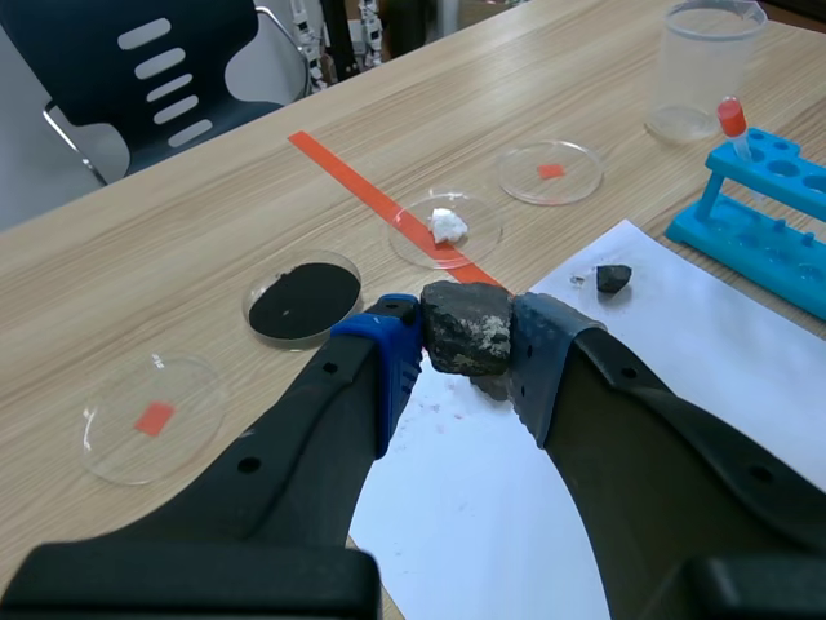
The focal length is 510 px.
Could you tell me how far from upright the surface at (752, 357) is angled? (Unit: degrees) around 89°
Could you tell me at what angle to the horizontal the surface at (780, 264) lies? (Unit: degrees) around 8°
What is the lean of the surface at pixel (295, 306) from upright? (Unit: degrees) around 87°
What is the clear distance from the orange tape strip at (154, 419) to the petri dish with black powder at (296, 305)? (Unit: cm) around 7 centimeters
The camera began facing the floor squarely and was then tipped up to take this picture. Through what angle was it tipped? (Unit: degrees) around 41°
